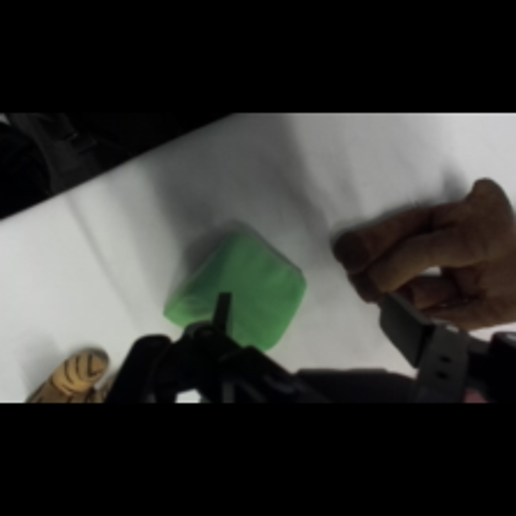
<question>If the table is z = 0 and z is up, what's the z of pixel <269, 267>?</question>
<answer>It's 25 mm up.</answer>
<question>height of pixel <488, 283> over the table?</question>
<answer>It's 46 mm up.</answer>
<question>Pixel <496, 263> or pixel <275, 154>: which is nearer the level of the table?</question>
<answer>Pixel <275, 154> is lower.</answer>
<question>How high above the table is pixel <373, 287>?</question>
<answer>It's 24 mm up.</answer>
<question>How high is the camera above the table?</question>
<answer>The camera is at 232 mm.</answer>
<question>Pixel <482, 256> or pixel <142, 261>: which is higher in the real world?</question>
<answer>It's pixel <482, 256>.</answer>
